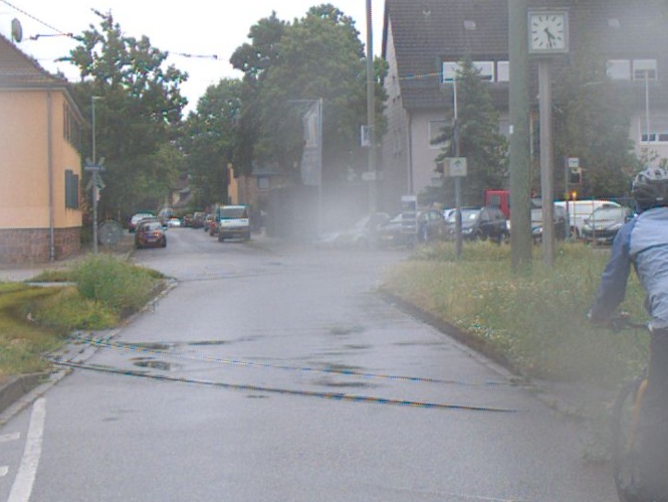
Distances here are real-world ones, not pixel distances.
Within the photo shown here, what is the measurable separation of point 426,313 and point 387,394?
11.0 m

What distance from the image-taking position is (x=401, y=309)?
26.9m

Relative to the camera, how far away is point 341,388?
45.8 ft

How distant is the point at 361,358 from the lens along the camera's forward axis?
17.0 m

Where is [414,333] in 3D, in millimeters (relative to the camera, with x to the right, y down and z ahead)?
(1022, 996, 20700)

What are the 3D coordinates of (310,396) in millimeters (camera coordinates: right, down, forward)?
(-188, 1154, 13504)

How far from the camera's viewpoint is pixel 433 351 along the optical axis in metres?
17.4

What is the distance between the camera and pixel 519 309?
18677mm

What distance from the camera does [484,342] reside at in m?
17.8

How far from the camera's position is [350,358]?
17.0m

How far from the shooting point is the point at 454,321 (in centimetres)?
2089

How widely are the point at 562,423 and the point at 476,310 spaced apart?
9323 millimetres

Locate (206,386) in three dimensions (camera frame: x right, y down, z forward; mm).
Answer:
(-1150, 1162, 14699)

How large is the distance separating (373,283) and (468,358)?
16.1m

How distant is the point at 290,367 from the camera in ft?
51.0
